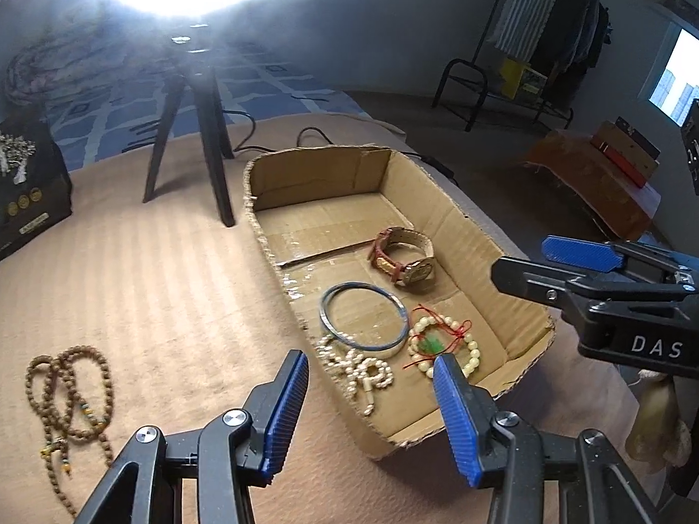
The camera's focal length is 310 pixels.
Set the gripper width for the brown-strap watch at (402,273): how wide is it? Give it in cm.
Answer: Close to 5.6 cm.
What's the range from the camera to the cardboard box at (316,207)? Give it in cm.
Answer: The camera is 31.2 cm from the cardboard box at (316,207).
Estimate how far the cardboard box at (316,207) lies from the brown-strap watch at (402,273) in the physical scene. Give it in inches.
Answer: Best guess: 4.8 in.
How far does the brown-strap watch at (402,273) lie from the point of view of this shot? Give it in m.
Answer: It's about 0.258 m away.
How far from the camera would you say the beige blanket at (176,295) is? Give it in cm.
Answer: Roughly 21.9 cm from the viewpoint.
